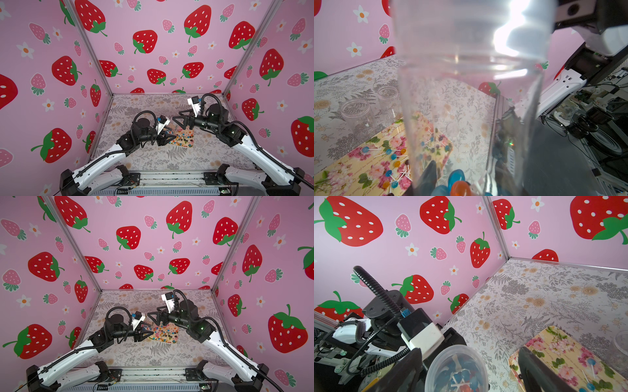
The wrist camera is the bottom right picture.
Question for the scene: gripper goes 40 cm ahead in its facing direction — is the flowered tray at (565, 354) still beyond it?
no
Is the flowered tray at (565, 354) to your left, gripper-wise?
no
